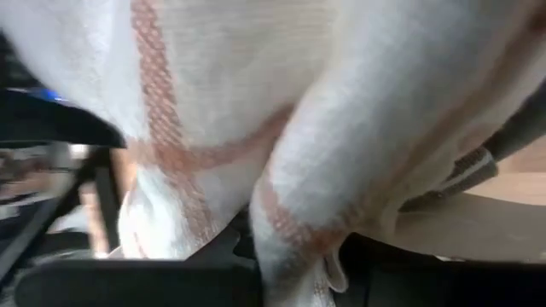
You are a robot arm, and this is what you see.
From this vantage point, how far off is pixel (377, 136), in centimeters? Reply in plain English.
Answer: Somewhere near 7.3cm.
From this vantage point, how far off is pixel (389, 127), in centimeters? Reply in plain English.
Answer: Somewhere near 7.3cm.
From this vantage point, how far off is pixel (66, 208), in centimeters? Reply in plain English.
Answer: Somewhere near 40.0cm.
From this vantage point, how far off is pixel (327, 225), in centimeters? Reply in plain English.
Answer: Somewhere near 7.7cm.
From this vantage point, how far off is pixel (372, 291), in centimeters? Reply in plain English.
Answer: Somewhere near 6.4cm.
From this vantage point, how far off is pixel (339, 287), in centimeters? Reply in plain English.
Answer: Somewhere near 7.9cm.
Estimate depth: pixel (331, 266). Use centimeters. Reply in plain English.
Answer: 8.1cm from the camera.
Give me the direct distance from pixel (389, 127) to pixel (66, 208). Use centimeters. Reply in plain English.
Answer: About 47.0cm, straight-line.
